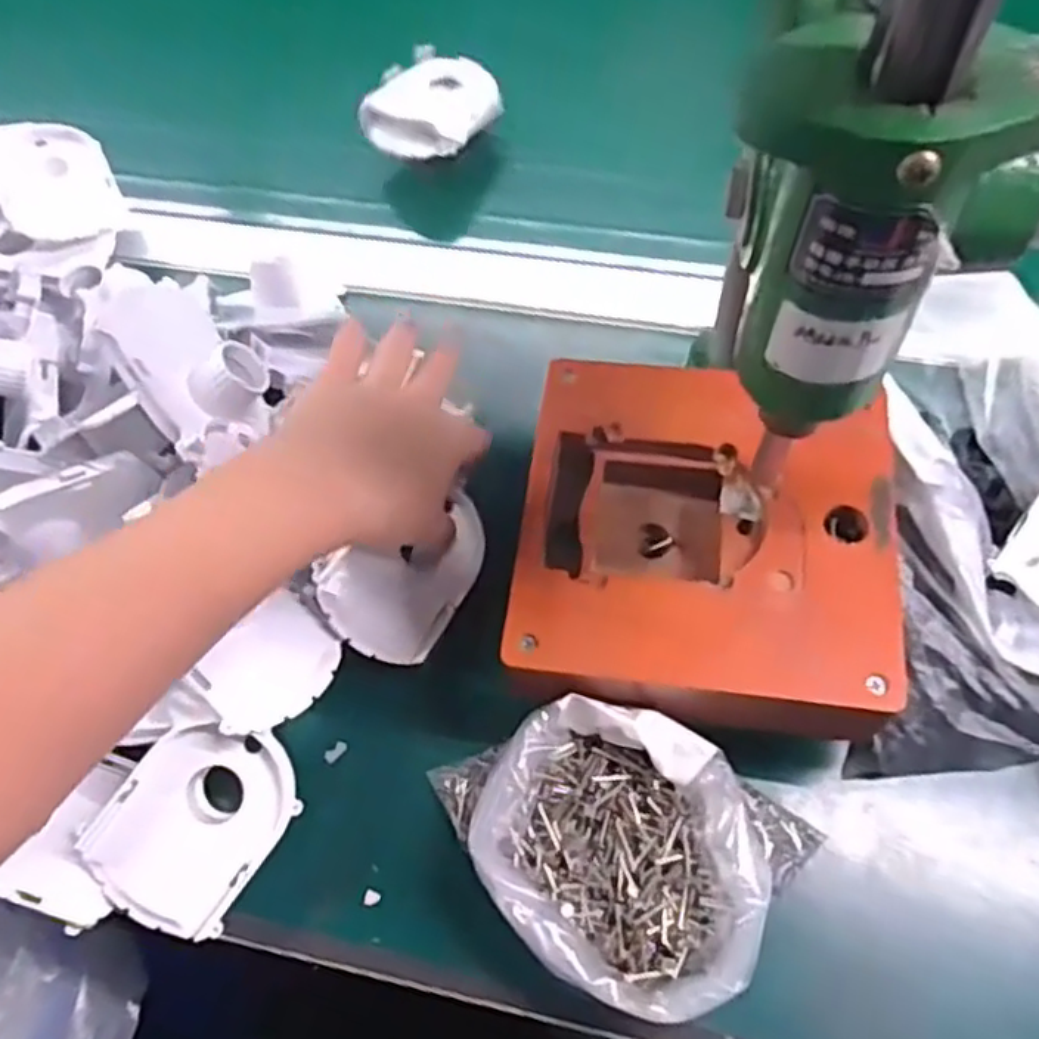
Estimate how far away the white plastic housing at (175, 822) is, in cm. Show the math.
Endpoints: (268, 732), (140, 924)
True size ~ 9.8 cm
Size in pixels = sqrt((268 - 140)**2 + (924 - 732)**2) = 231 px
Focal length ~ 870 px
Distance = focal length * true size / size in pixels = 870 * 9.8 / 231 = 36.9 cm
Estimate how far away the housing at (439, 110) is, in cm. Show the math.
Endpoints: (378, 151), (477, 61)
True size ~ 8.5 cm
Size in pixels = sqrt((477 - 378)**2 + (151 - 61)**2) = 134 px
Distance = focal length * true size / size in pixels = 870 * 8.5 / 134 = 55.2 cm
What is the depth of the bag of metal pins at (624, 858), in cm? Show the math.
Endpoints: (449, 764), (734, 998)
True size ~ 14.5 cm
Size in pixels = sqrt((734 - 449)**2 + (998 - 764)**2) = 369 px
Distance = focal length * true size / size in pixels = 870 * 14.5 / 369 = 34.2 cm
